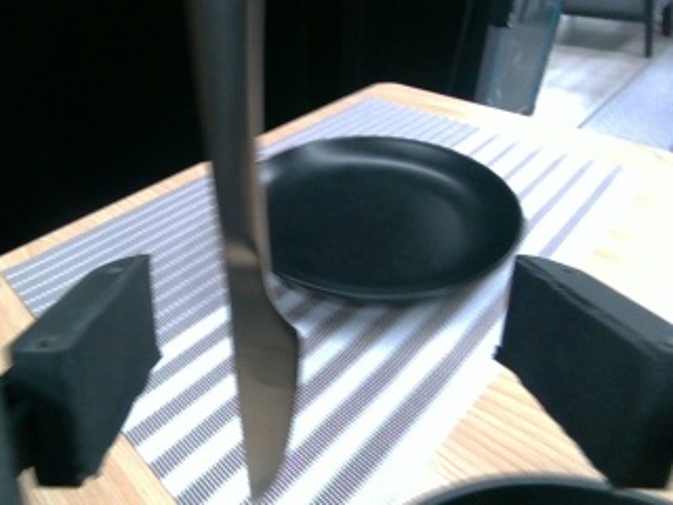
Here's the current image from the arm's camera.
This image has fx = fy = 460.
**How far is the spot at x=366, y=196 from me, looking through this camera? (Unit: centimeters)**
38.3 centimeters.

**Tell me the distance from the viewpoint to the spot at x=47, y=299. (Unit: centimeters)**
29.4 centimeters.

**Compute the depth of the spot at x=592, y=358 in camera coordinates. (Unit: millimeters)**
73 millimeters.

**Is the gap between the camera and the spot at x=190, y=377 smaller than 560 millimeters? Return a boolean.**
True

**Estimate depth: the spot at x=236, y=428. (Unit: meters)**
0.226 meters.

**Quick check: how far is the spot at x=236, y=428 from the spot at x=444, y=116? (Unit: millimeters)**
423 millimeters.

